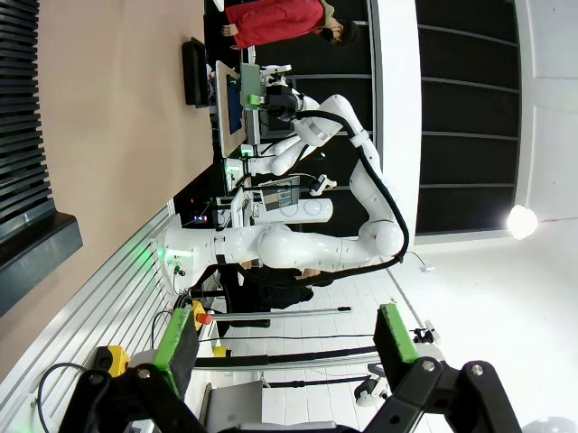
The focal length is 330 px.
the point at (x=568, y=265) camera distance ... 387.9 cm
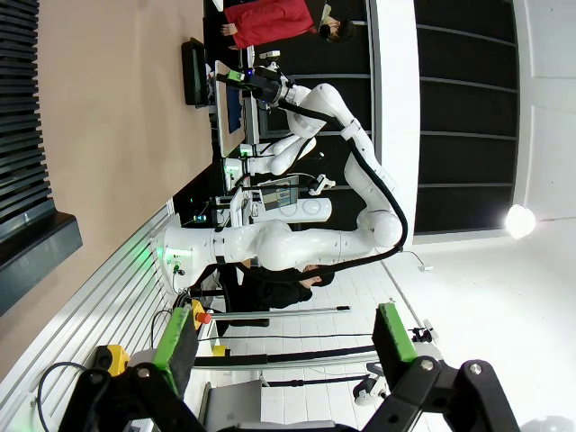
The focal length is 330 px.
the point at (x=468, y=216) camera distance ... 533.3 cm
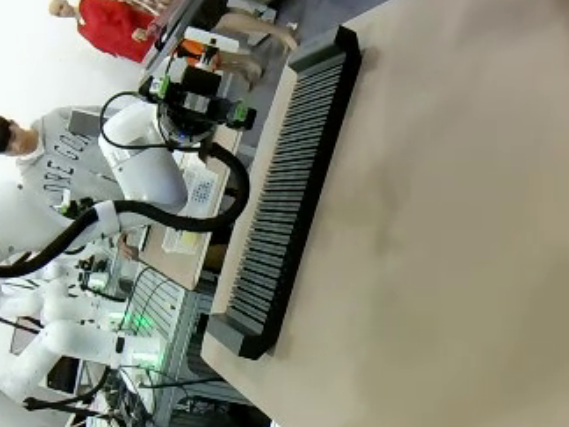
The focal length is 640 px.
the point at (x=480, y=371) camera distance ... 47.0 cm
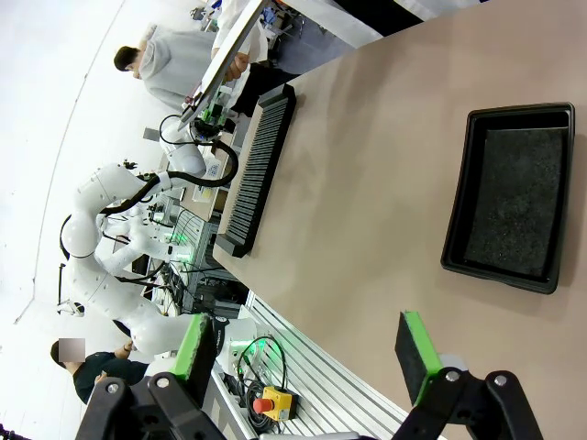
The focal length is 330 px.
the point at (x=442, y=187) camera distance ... 39.1 cm
